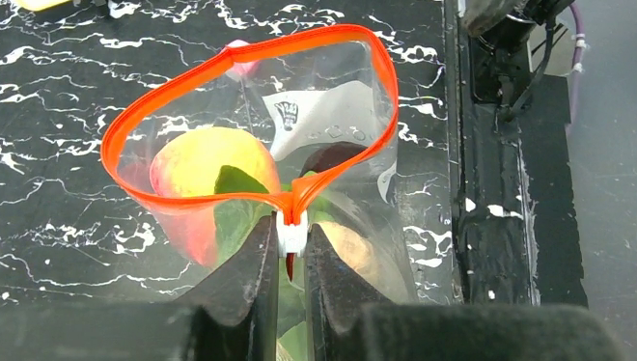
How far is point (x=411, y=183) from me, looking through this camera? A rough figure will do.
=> 459 mm.
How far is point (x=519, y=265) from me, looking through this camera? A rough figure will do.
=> 435 mm.
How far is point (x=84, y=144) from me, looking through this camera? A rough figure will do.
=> 453 mm.
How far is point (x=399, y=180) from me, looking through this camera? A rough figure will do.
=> 460 mm.
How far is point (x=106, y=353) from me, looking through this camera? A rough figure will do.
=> 31 mm.
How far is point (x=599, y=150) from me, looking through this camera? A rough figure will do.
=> 487 mm.
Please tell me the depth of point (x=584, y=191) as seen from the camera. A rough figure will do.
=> 467 mm.
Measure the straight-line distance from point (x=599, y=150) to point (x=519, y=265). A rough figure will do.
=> 176 mm.
